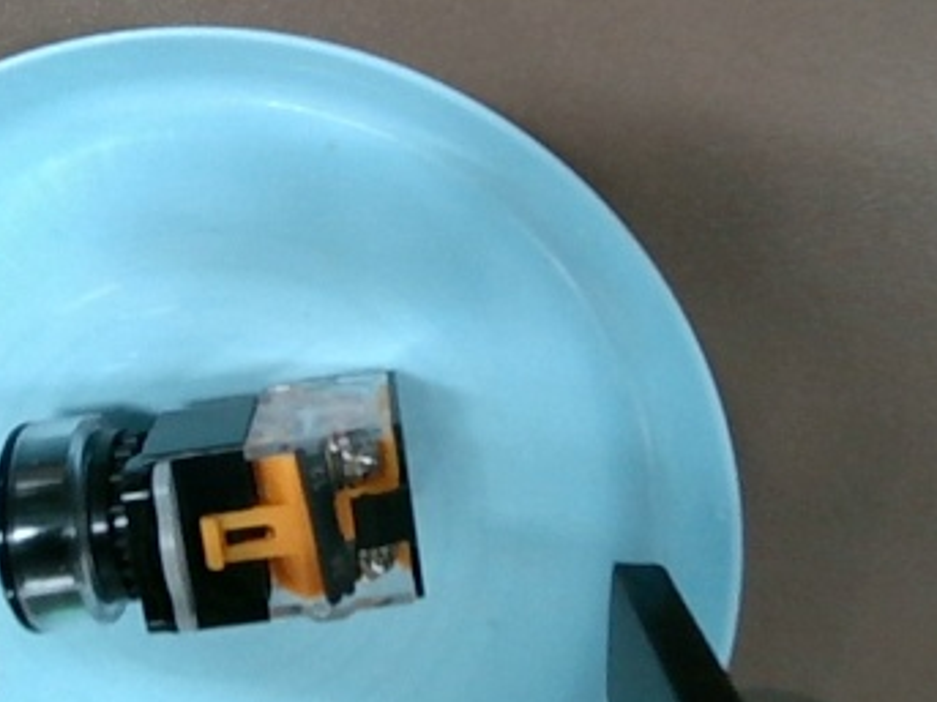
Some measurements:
For the jaws to point directly at the dish located at [192, 198], the camera frame direction is up.
Measured from the fingertips, the switch located at [219, 525] is 0.019 m away.
Projected onto the approach axis, the distance from the fingertips to the dish located at [192, 198] comes to 0.030 m.
Compared with the fingertips, the dish located at [192, 198] sits off to the side by 0.020 m to the left.
